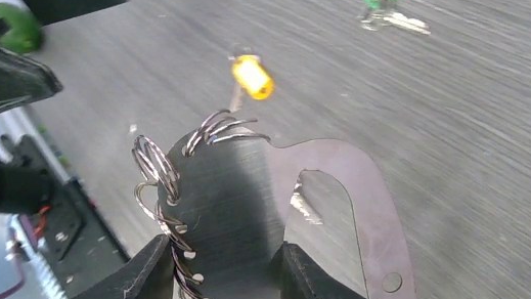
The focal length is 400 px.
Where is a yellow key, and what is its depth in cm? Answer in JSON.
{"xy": [251, 76], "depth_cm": 35.0}
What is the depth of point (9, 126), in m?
0.591
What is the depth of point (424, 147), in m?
0.268
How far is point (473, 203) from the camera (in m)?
0.248
